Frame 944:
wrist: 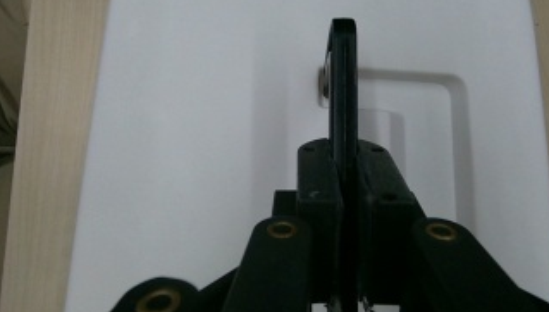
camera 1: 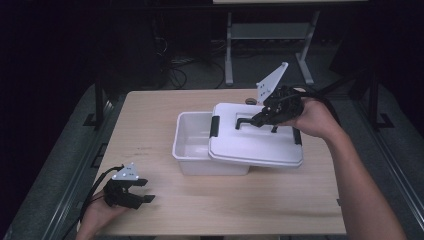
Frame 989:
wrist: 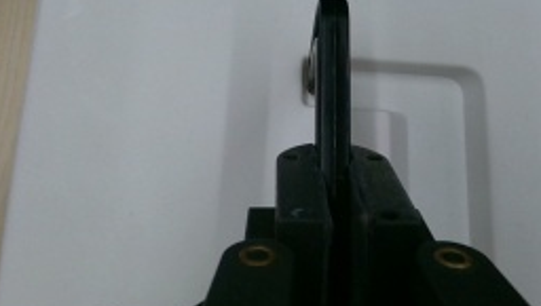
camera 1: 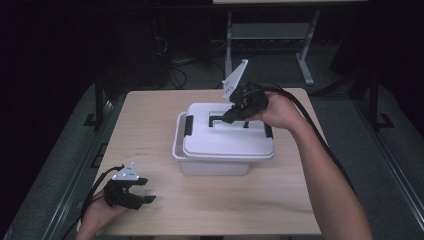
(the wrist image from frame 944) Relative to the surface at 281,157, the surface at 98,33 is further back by 21.3 cm.
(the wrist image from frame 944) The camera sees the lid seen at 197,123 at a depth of 13.5 cm.
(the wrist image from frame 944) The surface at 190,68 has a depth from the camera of 14.0 cm.
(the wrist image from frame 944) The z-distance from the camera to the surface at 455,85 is 14.5 cm.
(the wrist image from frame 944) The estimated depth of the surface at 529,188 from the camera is 13.4 cm.
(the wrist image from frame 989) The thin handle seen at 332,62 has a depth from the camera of 9.3 cm.
